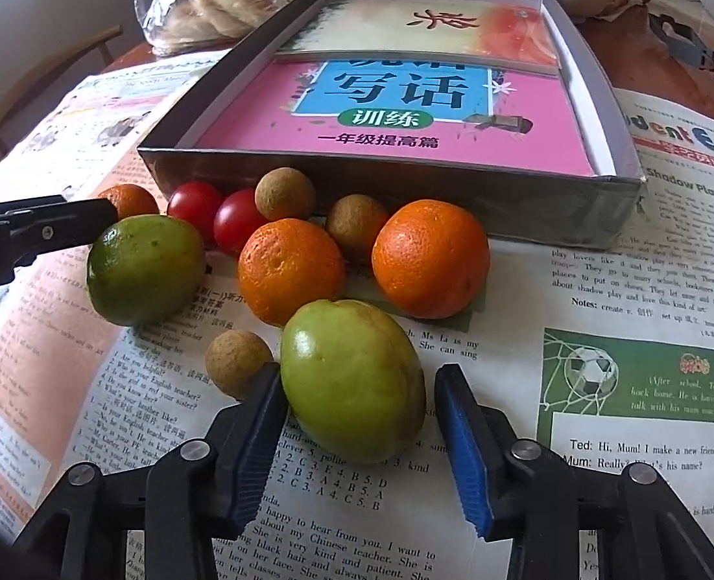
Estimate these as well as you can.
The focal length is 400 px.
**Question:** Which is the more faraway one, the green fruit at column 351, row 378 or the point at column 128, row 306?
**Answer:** the point at column 128, row 306

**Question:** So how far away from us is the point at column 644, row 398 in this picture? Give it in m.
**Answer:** 0.112 metres

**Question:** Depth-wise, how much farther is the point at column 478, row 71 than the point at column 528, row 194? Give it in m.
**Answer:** 0.091 metres

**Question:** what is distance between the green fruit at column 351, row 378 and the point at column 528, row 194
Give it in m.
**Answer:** 0.090 metres

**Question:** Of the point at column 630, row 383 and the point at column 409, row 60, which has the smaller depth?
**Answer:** the point at column 630, row 383

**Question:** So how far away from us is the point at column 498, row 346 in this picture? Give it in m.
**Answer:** 0.133 metres

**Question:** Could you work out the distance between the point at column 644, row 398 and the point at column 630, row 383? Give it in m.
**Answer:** 0.008 metres

